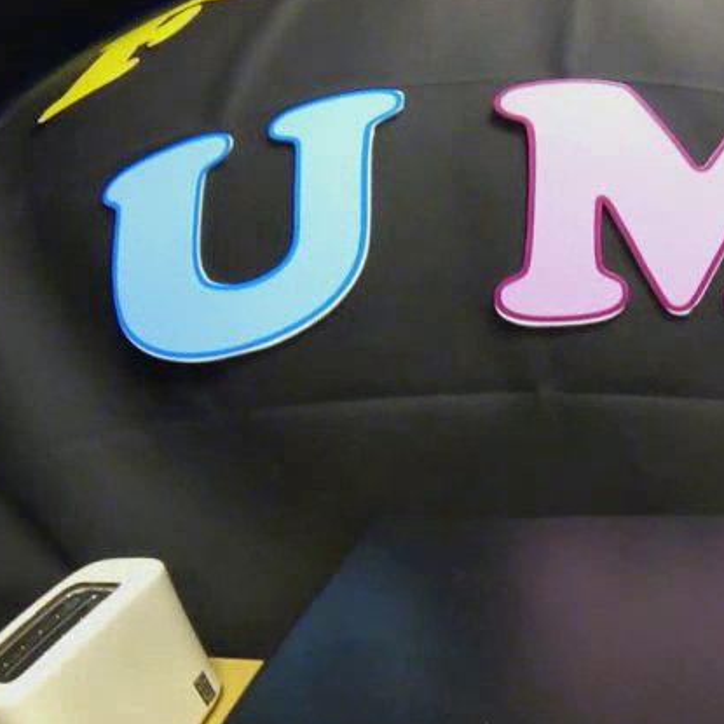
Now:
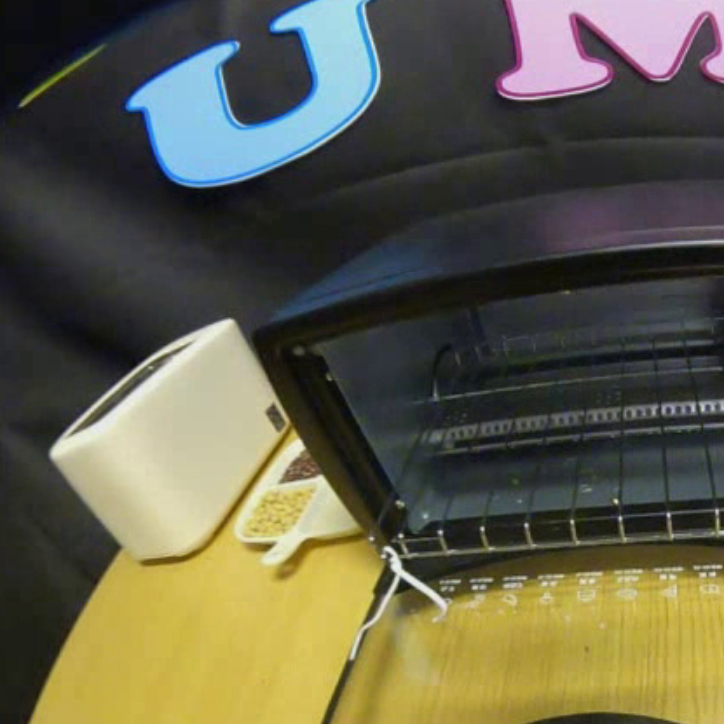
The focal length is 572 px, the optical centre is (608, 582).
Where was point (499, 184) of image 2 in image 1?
[478, 435]
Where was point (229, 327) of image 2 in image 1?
[159, 575]
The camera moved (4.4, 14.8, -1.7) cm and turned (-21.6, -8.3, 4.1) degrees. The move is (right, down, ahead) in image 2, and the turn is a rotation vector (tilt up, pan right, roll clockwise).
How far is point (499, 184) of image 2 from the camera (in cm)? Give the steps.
Match in image 1: (478, 435)
Lens distortion: too large to triangulate
Depth by eye ≈ 45.8 cm
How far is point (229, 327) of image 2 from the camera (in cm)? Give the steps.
Match in image 1: (159, 575)
Lens distortion: too large to triangulate
Depth by eye ≈ 38.8 cm
